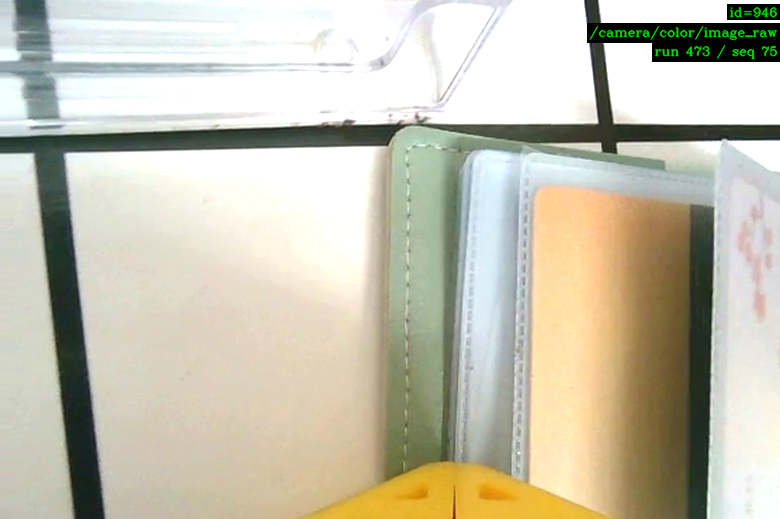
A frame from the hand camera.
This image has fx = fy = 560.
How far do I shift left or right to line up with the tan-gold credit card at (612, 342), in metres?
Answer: 0.030 m to the right.
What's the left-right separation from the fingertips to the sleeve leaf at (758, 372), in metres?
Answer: 0.053 m to the right.
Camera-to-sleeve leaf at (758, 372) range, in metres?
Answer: 0.097 m.
